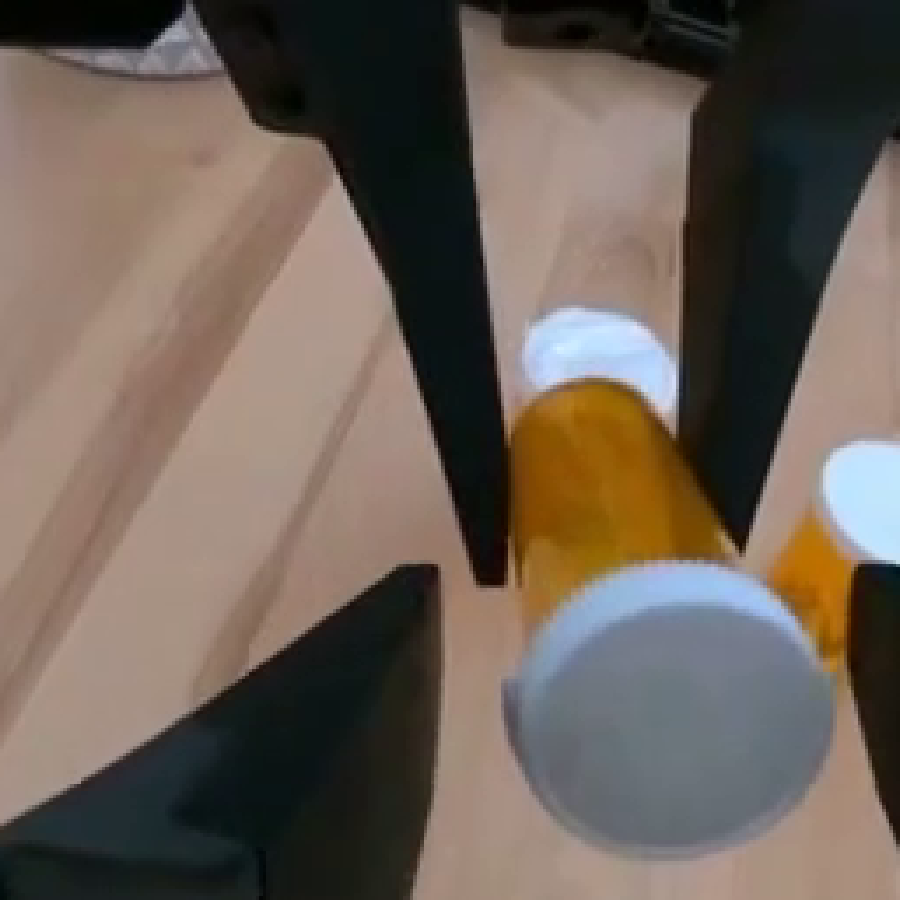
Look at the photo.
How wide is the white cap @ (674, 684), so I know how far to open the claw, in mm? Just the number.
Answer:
25
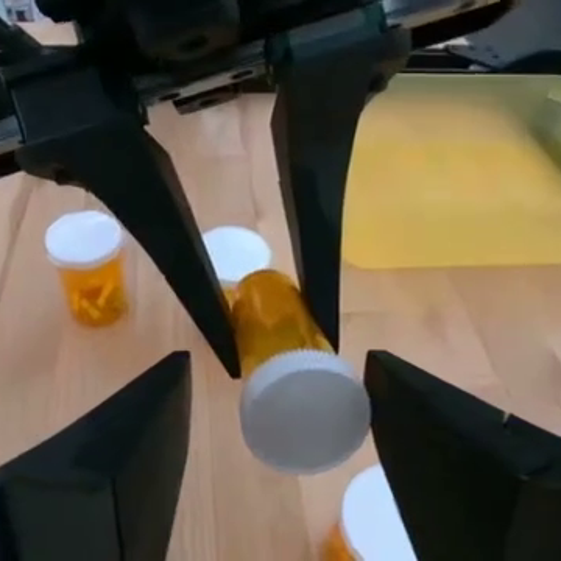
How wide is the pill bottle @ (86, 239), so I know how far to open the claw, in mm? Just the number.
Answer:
37
